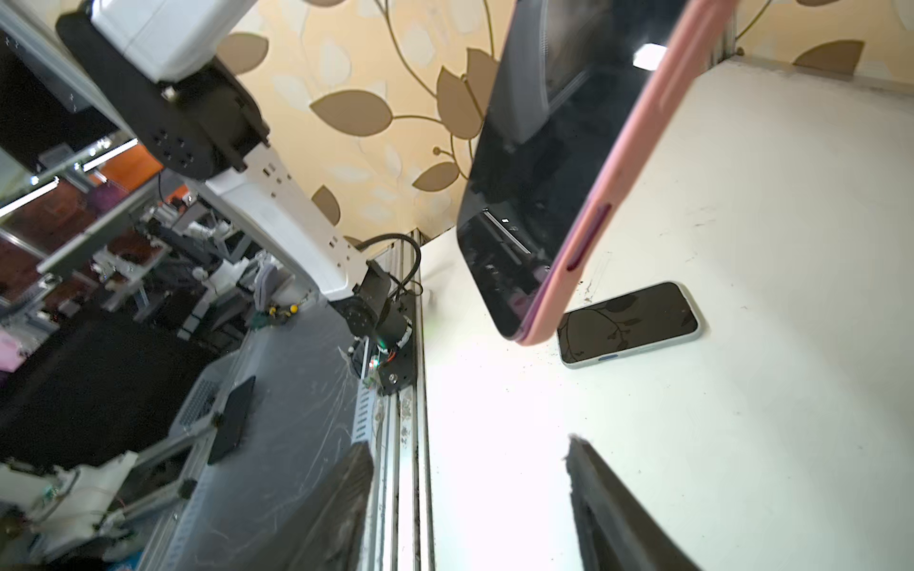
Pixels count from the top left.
Question: Tell me the distance between the phone @ (x=628, y=322) and the case @ (x=638, y=149). (Unit: centimeters)
Answer: 33.4

